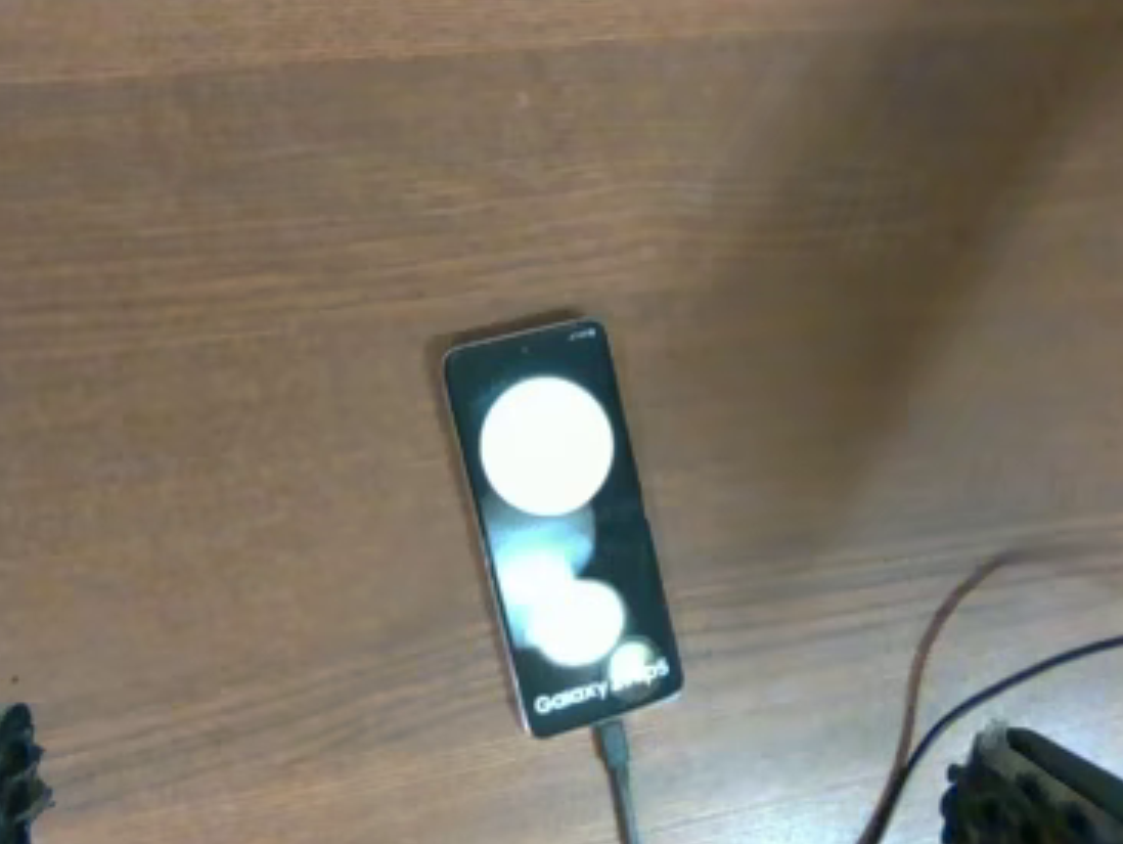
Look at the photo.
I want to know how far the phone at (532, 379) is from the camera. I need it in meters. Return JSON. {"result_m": 0.409}
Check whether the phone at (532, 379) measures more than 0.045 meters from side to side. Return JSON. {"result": true}
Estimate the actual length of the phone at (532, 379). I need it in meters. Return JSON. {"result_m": 0.163}
